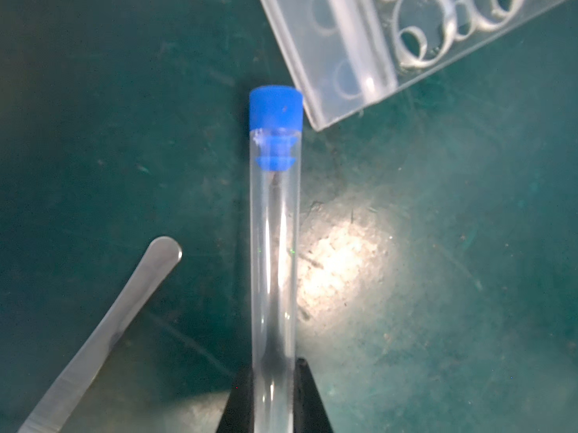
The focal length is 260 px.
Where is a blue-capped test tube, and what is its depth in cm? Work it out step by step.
Location: (274, 101)
Opposite edges: (251, 259), (297, 259)
Size in pixels = 297 - 251 = 46 px
Physical size ~ 1.5 cm
Depth = focal length * physical size / size in pixels = 260 * 1.5 / 46 = 8.5 cm
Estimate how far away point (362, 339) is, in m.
0.10
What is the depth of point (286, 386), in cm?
9.6
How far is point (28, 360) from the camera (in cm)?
8.3
